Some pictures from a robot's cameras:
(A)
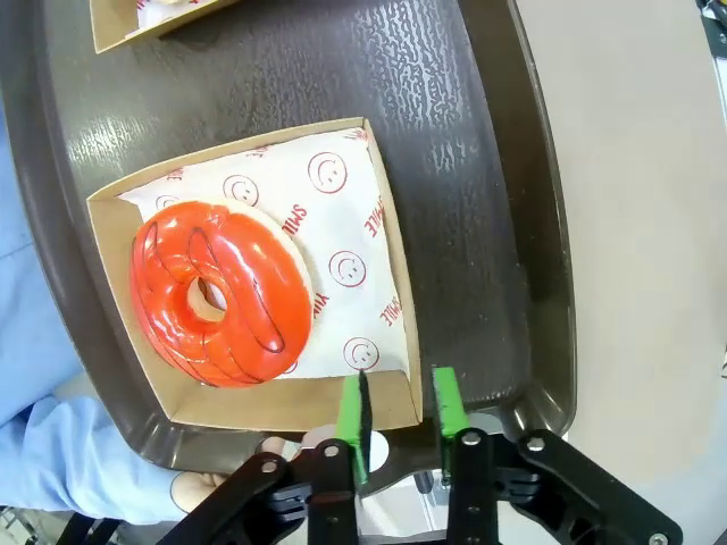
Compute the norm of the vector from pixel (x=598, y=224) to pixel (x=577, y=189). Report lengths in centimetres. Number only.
4.3
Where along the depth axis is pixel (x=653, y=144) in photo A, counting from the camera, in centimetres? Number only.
32.5
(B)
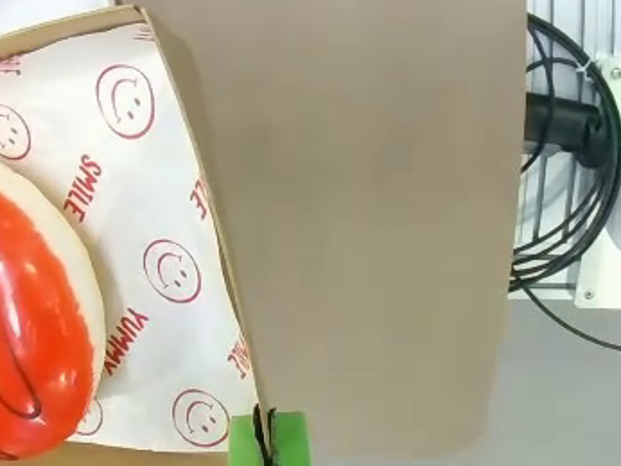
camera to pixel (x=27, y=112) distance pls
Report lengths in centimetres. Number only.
15.2
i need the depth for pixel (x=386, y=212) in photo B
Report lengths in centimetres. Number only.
44.2
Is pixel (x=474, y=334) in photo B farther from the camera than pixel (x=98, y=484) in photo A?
yep
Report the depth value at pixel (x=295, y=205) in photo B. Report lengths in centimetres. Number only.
44.2
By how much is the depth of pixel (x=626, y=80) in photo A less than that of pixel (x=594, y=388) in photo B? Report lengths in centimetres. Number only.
97.9
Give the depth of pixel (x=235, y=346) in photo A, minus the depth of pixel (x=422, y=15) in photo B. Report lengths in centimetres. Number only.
-23.0
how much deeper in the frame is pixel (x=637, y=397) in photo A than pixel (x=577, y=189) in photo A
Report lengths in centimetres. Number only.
6.5
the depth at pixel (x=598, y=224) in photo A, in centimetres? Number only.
36.6
